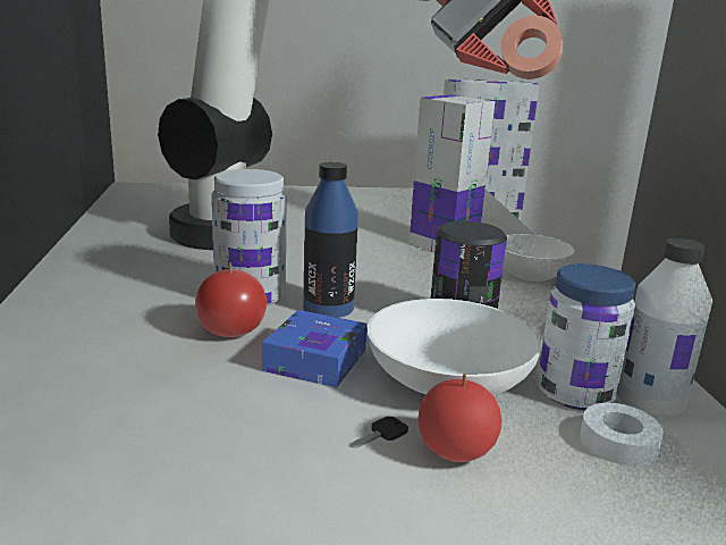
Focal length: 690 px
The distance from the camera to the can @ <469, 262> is 70.4cm.
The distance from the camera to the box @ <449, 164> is 93.5cm.
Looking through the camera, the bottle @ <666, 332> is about 58.5cm away.
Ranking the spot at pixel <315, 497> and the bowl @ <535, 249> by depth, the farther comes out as the bowl @ <535, 249>.
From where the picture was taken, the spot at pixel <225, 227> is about 74.7cm away.
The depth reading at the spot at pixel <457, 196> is 94.0cm.
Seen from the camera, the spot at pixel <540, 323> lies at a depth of 78.3cm.
